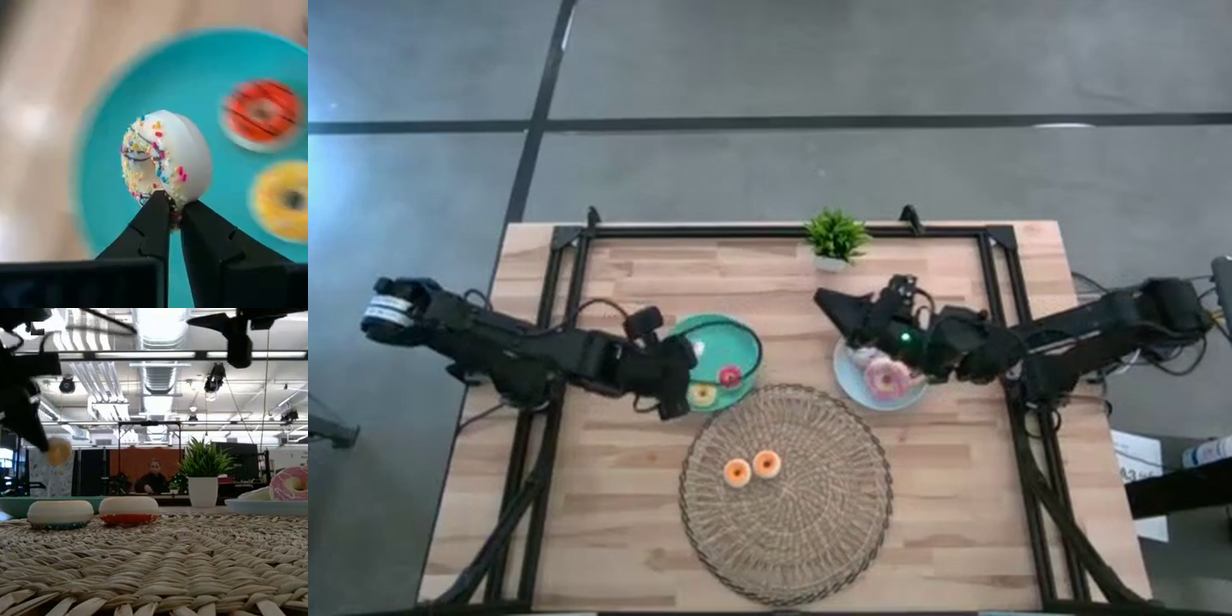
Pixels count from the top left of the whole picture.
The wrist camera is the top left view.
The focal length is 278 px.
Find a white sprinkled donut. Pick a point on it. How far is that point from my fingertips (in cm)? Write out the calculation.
Where the fingertips would meet: pixel (177, 205), depth: about 11.0 cm
White sprinkled donut: pixel (163, 163), depth: about 10.2 cm
Forward = object depth - fingertip depth = 10.2 - 11.0 = -0.8 cm
Right of the fingertips: about -0.6 cm
Down from the fingertips: about -1.7 cm
Distance = sqrt(forward^2 + right^2 + down^2) = sqrt((-0.8)^2 + (-0.6)^2 + (-1.7)^2) = 2.0 cm
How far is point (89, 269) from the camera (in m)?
0.035
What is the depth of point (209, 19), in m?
0.235
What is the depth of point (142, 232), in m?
0.072
